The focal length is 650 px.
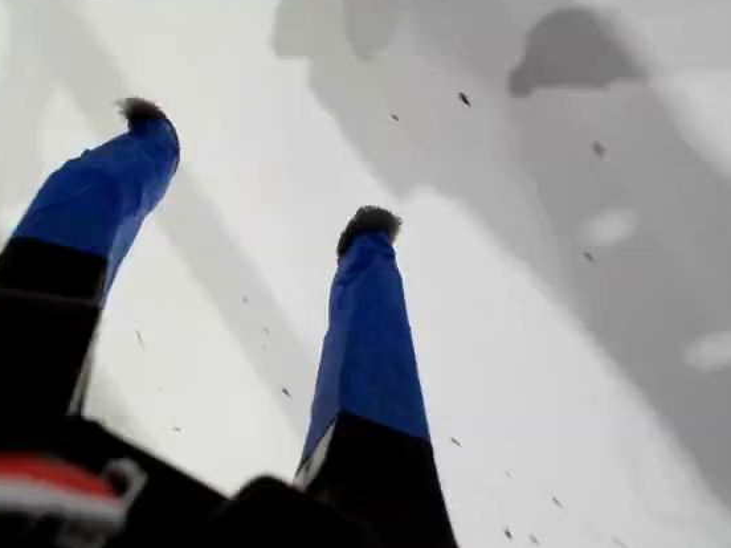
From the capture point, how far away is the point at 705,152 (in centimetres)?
16.9

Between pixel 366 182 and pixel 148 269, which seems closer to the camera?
pixel 366 182

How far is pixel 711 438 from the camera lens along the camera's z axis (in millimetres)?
203

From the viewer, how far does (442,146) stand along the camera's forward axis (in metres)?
0.203

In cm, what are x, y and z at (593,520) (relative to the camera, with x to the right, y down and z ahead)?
(8.3, 9.0, 24.0)

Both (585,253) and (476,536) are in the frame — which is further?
(476,536)

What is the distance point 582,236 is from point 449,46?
6.7cm

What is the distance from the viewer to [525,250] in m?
0.206

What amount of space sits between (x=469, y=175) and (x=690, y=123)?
61mm

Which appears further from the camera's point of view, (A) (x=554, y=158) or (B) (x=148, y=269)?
(B) (x=148, y=269)

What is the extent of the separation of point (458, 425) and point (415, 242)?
7.8 cm

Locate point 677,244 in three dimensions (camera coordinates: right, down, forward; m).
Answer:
(0.085, -0.008, 0.183)

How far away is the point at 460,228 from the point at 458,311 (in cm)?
3.2

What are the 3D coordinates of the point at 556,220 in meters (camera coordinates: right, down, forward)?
(0.057, -0.016, 0.196)

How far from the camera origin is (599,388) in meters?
0.215

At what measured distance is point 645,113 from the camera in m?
0.171

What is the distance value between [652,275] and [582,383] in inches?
1.82

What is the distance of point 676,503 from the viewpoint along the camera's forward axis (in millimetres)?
220

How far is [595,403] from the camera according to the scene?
219 millimetres

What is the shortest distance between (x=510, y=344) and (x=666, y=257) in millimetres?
60

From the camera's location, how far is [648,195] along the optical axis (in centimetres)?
18.1
